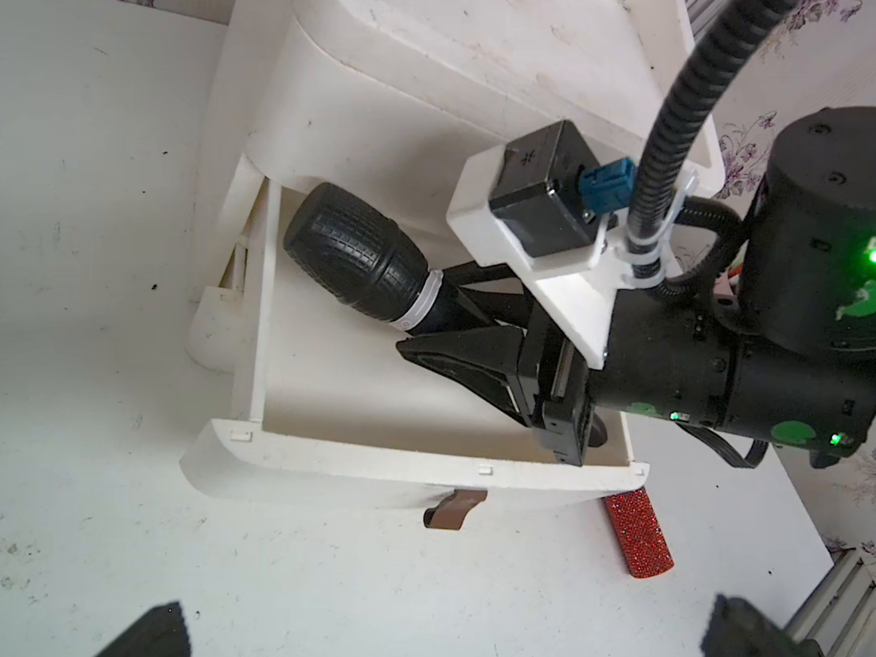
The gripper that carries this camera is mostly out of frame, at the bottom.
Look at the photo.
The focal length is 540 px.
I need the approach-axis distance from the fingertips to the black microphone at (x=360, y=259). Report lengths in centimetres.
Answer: Looks like 16.6 centimetres.
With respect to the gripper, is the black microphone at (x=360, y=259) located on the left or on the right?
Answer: Easy: left.
